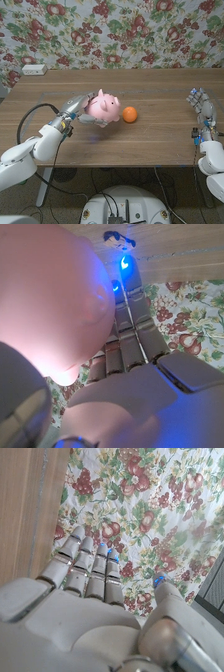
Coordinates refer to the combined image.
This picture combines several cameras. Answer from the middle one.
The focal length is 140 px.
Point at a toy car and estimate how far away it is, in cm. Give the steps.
Pixel: (119, 237)
Edges: (102, 235), (135, 246)
Size in pixels = √((135 − 102)² + (246 − 235)²) = 35 px
True size ≈ 6.8 cm
Distance = focal length × true size / size in pixels = 140 × 6.8 / 35 = 27.2 cm
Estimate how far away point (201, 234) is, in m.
0.251
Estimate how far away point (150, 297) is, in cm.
60.9
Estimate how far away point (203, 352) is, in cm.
53.7
